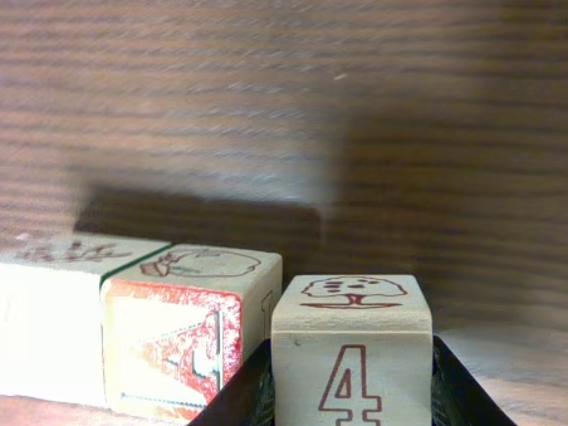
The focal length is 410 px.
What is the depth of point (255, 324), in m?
0.09
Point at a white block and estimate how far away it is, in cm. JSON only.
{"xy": [32, 300], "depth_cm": 8.3}
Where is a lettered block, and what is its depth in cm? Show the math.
Position in the image: (351, 322)
Endpoints: (273, 363), (431, 363)
Size in pixels = 431 - 273 = 158 px
Actual size ≈ 3.1 cm
Depth = focal length · actual size / size in pixels = 410 · 3.1 / 158 = 8.0 cm
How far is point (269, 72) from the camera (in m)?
0.10
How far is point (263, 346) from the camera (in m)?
0.09
